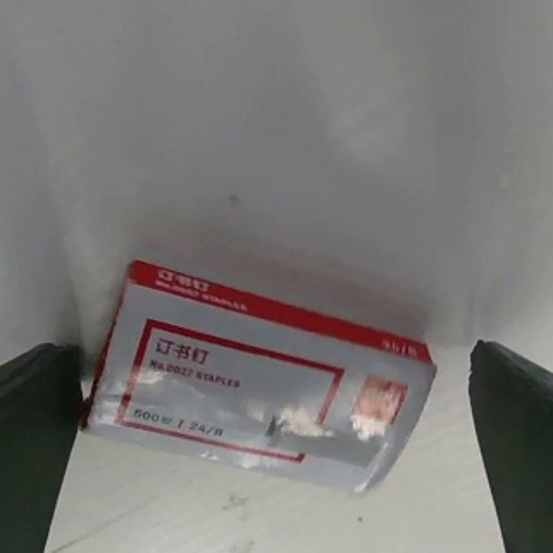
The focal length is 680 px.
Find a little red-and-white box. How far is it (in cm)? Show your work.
Location: (219, 371)
Opposite edges: (108, 341), (408, 432)
Apparent size = √((408 - 108)² + (432 - 341)²) = 313 px
True size ≈ 6.7 cm
Depth = focal length · true size / apparent size = 680 · 6.7 / 313 = 14.6 cm
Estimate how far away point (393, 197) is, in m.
0.13
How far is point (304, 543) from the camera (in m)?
0.18
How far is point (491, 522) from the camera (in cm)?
18.3
